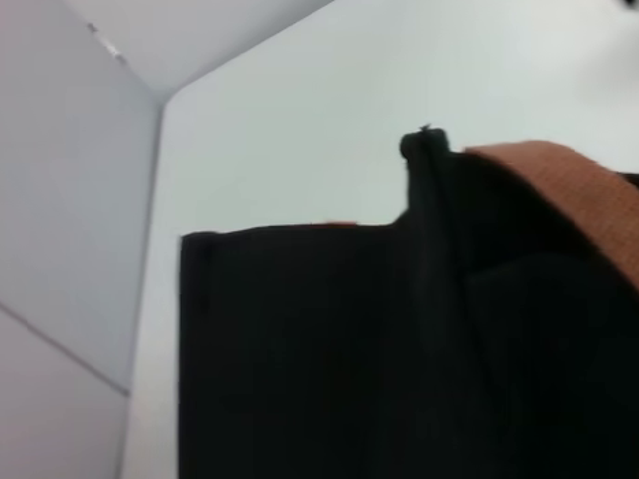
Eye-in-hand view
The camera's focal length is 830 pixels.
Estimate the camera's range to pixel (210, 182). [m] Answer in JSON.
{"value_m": 0.803}
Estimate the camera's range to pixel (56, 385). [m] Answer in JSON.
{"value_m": 0.617}
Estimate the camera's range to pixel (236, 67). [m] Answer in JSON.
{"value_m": 0.908}
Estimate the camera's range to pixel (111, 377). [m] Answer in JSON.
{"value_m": 0.674}
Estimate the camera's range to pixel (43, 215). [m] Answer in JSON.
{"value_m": 0.681}
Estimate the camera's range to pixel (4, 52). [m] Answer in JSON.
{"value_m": 0.731}
